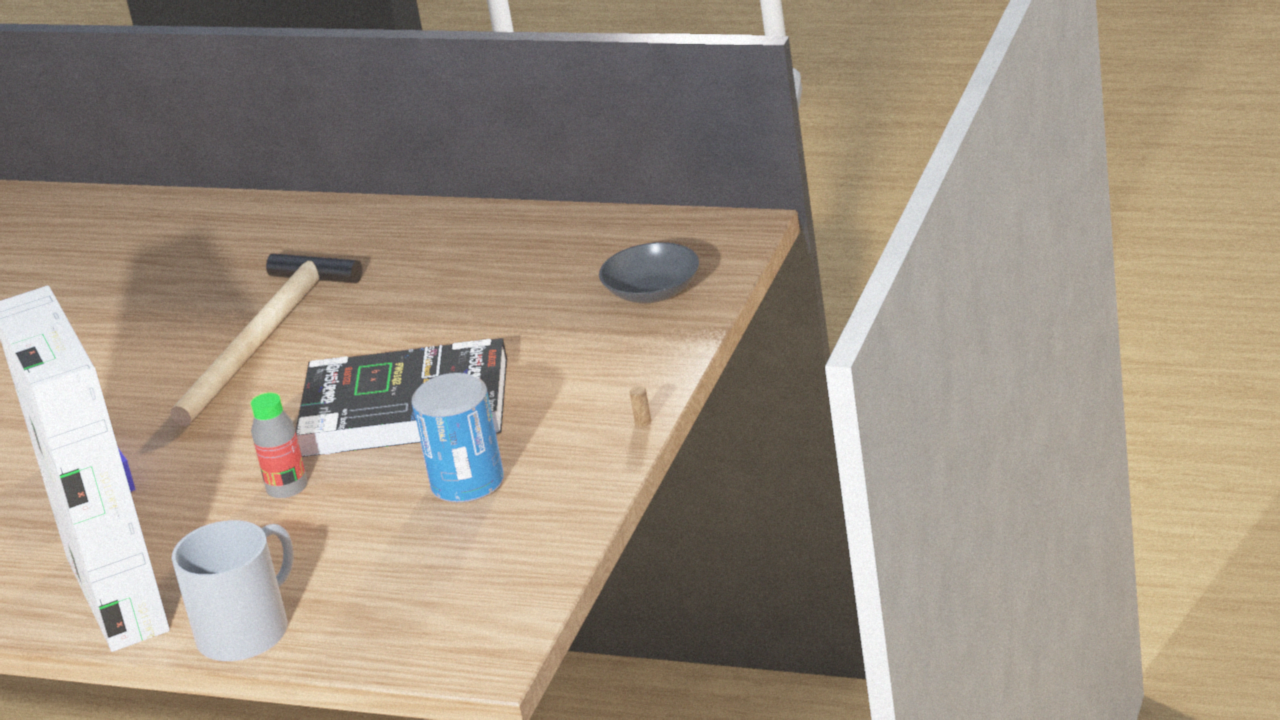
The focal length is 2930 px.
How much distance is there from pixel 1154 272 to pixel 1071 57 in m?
1.451

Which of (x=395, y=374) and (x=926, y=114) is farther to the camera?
(x=926, y=114)

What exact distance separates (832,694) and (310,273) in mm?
862

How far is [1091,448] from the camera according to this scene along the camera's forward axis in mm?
3164

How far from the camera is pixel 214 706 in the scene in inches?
149.20

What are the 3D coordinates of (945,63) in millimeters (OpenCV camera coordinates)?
(526, -511, 5051)

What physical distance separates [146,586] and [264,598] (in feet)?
0.398

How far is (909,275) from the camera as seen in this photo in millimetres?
2425

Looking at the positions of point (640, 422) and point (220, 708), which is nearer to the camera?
point (640, 422)

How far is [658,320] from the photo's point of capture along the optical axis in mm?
3136

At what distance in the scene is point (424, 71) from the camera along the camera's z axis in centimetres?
336.0

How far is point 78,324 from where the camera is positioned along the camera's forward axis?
3.314m

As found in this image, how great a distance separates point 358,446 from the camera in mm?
3002

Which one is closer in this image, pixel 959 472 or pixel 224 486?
pixel 959 472

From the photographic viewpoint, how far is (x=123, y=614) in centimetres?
274.9

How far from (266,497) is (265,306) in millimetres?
348

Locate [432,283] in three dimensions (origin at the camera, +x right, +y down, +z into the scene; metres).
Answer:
(-0.232, -0.085, 3.276)

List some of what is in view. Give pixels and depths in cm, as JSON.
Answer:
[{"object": "hammer", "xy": [265, 322], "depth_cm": 321.1}, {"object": "book", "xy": [383, 394], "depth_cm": 303.5}]
